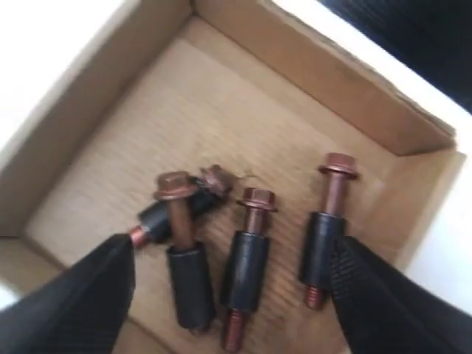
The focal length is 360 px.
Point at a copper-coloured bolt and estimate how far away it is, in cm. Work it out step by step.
Location: (175, 186)
Endpoints: (174, 245), (177, 171)
Apparent size = √((177 - 174)² + (245 - 171)²) = 74 px
Actual size ≈ 3.3 cm
Depth = focal length × actual size / apparent size = 360 × 3.3 / 74 = 16.1 cm
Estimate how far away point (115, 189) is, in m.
0.186
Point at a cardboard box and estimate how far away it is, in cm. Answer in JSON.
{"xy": [226, 82], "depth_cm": 19.9}
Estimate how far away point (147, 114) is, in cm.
19.3
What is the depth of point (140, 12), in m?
0.164
